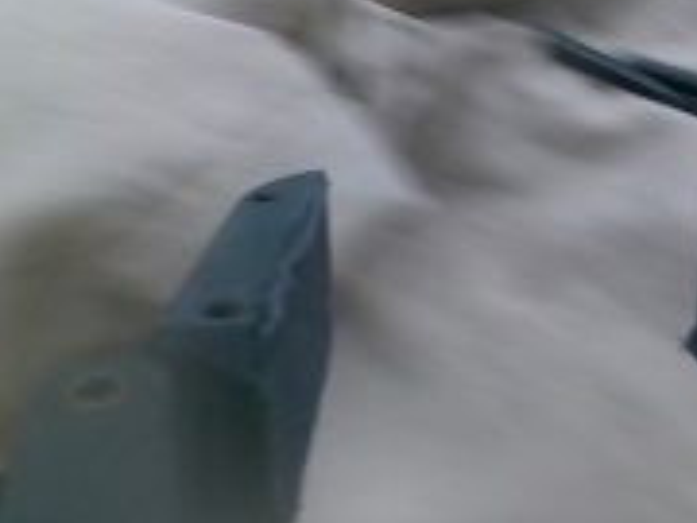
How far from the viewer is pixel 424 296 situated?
0.173m

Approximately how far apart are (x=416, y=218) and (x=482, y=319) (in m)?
0.027

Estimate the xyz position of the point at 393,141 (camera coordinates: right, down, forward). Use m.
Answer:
(0.011, -0.027, 0.189)

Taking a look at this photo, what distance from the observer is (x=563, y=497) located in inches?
5.85

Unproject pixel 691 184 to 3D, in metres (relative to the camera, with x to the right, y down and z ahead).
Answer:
(0.074, -0.017, 0.174)

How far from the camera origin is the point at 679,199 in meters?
0.172

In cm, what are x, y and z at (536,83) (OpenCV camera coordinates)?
(4.4, -4.2, 19.2)

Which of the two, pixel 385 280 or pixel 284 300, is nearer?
pixel 284 300

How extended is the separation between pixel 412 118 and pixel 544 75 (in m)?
0.033

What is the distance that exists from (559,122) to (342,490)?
0.093 m

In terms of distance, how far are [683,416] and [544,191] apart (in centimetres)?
5.6

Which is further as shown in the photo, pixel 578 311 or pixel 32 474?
pixel 578 311

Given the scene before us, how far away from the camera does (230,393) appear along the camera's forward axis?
7.2 centimetres

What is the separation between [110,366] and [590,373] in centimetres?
10.9

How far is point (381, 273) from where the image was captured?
0.176 meters

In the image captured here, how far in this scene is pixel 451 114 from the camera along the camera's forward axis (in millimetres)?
192

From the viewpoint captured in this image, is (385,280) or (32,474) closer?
(32,474)

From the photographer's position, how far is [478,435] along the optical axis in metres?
0.157

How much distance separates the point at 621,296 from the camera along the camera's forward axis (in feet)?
0.541

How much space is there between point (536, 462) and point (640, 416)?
0.021m

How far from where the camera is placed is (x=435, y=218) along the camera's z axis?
18.1 centimetres
